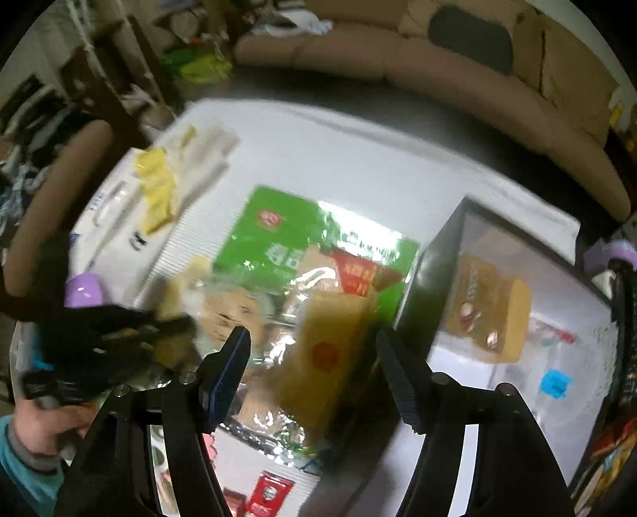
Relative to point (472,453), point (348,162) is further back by 0.142 meters.
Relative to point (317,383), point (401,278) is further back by 0.035 meters.
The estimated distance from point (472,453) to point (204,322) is 0.331 meters.
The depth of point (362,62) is 0.558 meters.
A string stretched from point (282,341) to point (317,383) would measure 0.053 meters.
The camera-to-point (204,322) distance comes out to 0.233 meters.
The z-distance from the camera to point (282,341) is 0.232 meters.
